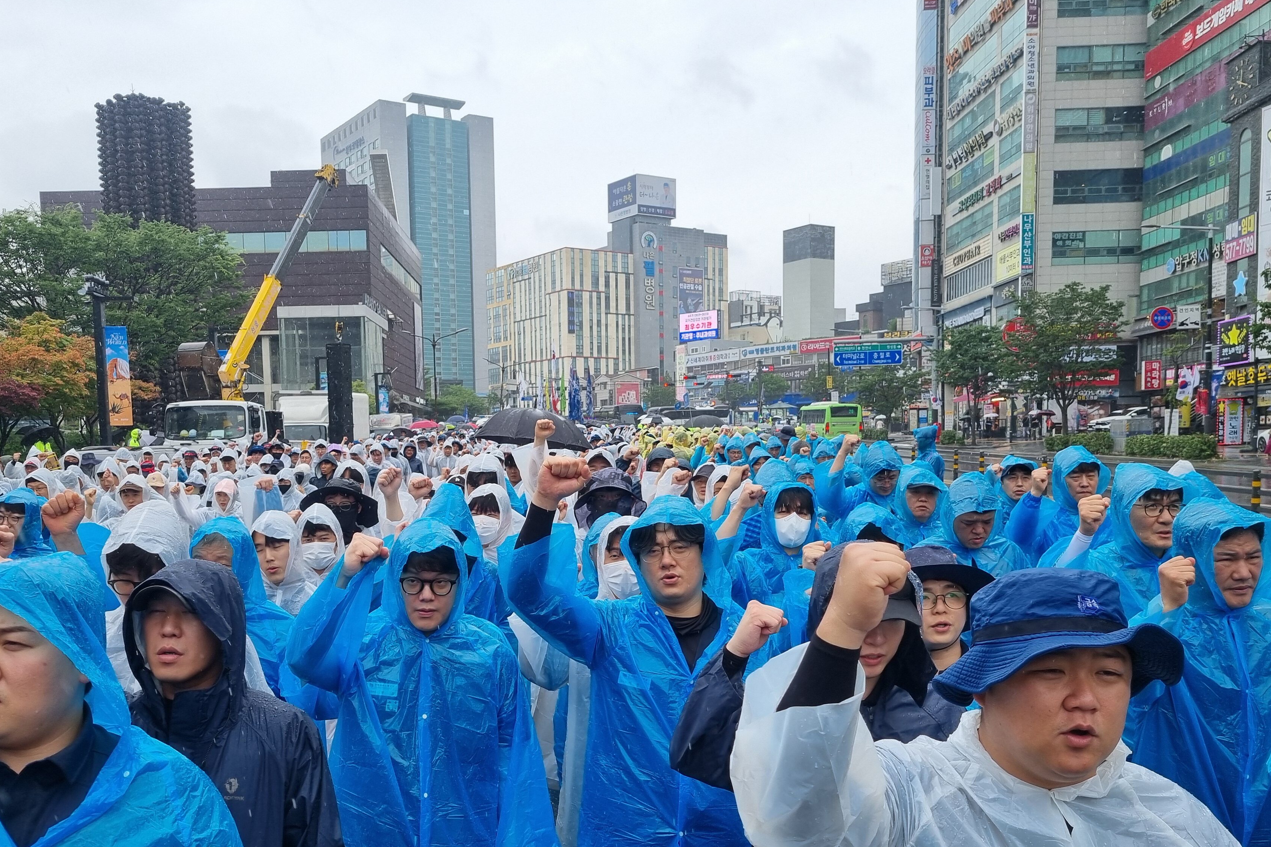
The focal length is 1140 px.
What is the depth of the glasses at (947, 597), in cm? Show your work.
Opposite edges: (922, 599), (967, 601)
Physical size ≈ 11.8 cm
Size in pixels = √((967 − 922)² + (601 − 599)²) = 45 px
Distance = focal length × physical size / size in pixels = 1140 × 11.8 / 45 = 298.9 cm
